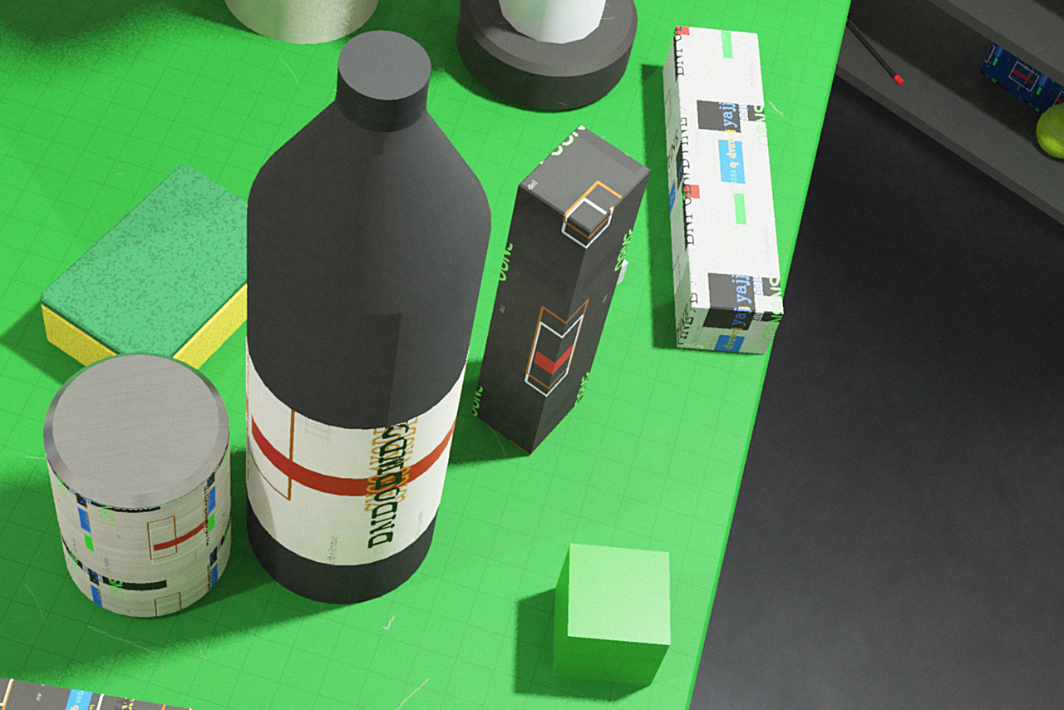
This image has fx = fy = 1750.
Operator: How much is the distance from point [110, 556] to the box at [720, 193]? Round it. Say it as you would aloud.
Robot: thirty-seven centimetres
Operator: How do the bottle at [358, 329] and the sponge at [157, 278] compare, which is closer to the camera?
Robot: the bottle
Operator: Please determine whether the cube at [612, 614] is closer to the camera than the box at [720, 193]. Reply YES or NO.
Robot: YES
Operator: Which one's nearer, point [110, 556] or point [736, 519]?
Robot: point [110, 556]
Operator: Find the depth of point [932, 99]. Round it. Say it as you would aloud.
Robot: two hundred eighteen centimetres
